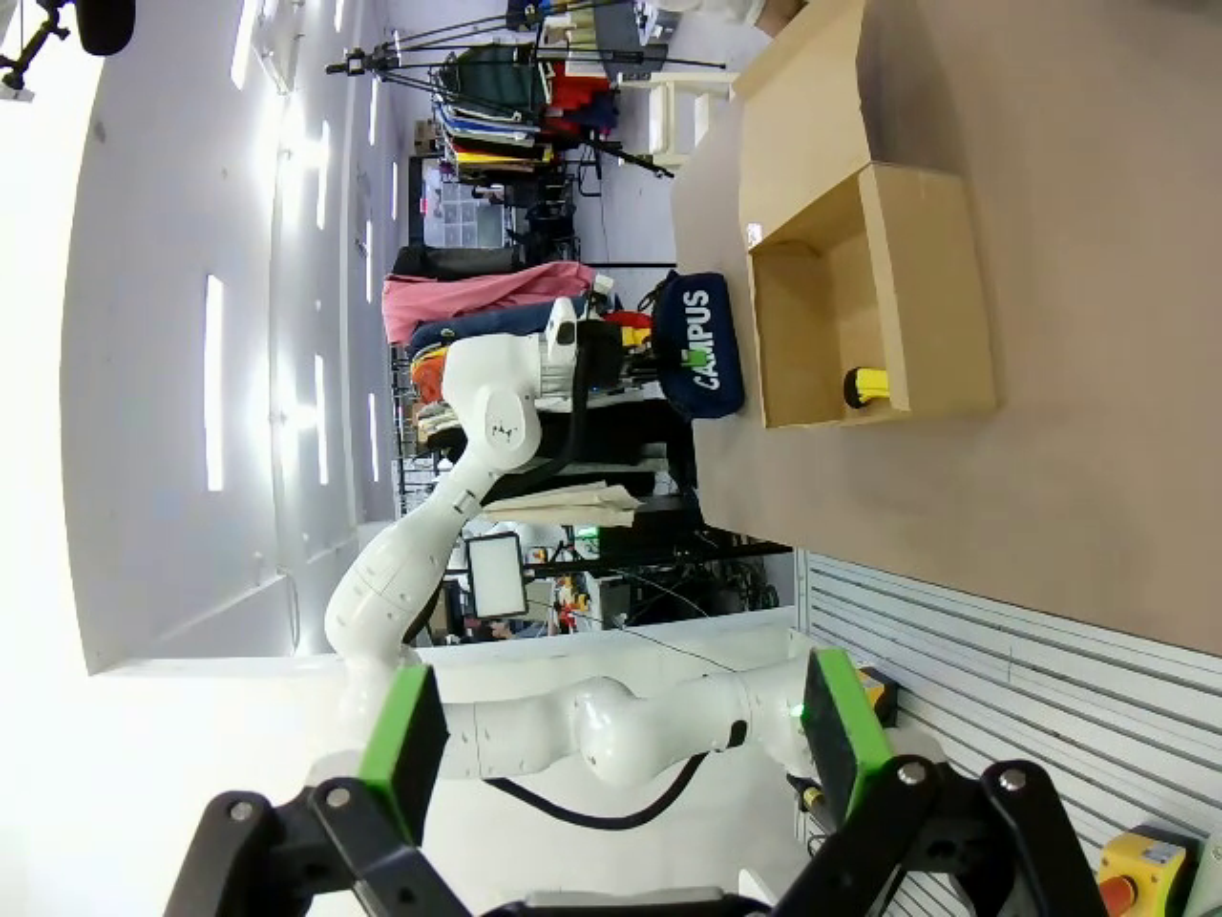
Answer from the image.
(1) width of the pencil case?
[A] 55 millimeters
[B] 109 millimeters
[C] 217 millimeters
Solution: B
(2) Which one is farther, camera-wise: the box or the pencil case?
[A] the pencil case
[B] the box
Solution: A
(3) What is the true length of the pencil case, not its size in pixels?
[A] 109 millimeters
[B] 204 millimeters
[C] 58 millimeters
[D] 31 millimeters
Solution: B
